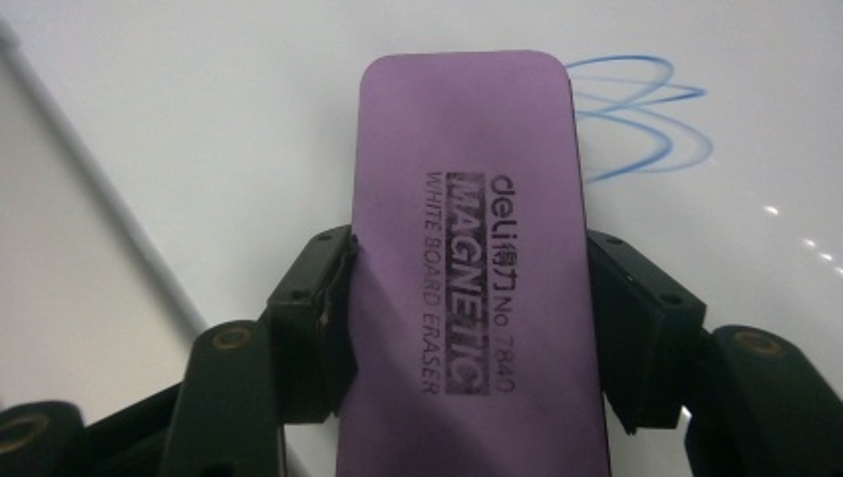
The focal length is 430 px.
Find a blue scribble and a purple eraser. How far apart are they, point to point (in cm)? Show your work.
Blue scribble: pixel (625, 110), depth ≈ 13.6 cm
Purple eraser: pixel (476, 400), depth ≈ 7.5 cm
Gap across the image ≈ 8.8 cm
Depth gap = 13.6 - 7.5 = 6.1 cm
Total distance = √(gap across the image² + depth gap²) = √(8.8² + 6.1²) = 10.7 cm
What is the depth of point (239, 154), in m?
0.130
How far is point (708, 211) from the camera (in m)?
0.127
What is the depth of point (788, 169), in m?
0.131
